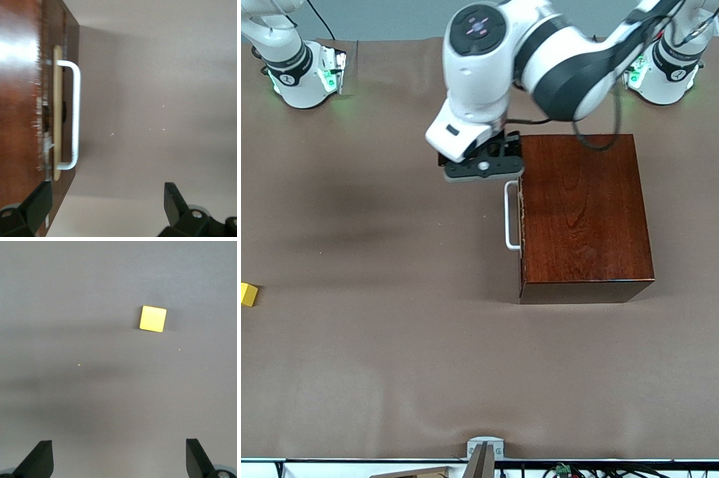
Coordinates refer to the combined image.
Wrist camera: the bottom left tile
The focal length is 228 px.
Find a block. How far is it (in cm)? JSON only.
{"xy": [153, 318], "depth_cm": 48.5}
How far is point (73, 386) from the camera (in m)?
0.574
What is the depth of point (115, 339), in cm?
54.0
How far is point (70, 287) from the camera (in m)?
0.510
